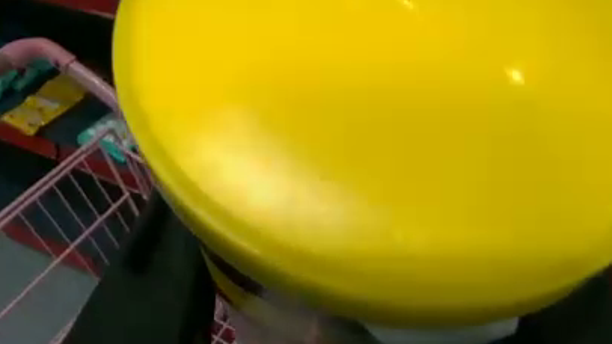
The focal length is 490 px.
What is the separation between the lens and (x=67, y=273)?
139.1 centimetres

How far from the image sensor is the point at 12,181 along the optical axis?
4.759ft

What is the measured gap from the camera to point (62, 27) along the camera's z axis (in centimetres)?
119.4

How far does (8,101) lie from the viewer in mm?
1123

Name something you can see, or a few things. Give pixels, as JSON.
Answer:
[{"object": "yellow lid", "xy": [400, 94]}]
